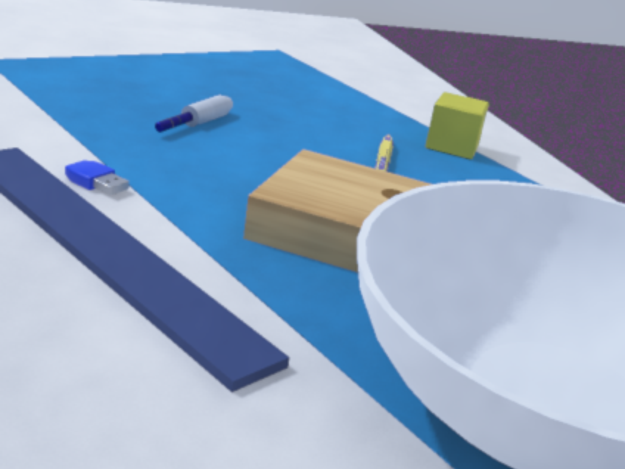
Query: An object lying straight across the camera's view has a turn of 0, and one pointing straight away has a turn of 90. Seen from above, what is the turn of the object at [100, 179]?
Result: Around 34 deg.
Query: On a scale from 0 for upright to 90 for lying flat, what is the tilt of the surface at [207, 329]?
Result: Around 90 deg.
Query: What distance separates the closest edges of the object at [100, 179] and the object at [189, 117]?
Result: Around 6.1 cm.
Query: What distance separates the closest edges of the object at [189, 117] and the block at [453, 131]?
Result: Around 12.7 cm.
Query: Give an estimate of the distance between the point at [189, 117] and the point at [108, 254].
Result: Around 16.8 cm.
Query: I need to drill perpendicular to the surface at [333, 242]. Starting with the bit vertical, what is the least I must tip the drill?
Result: Around 90 deg.
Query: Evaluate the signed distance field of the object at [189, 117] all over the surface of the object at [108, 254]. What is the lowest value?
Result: Around 7.8 cm.
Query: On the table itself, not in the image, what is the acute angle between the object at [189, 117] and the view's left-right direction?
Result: Around 61 deg.
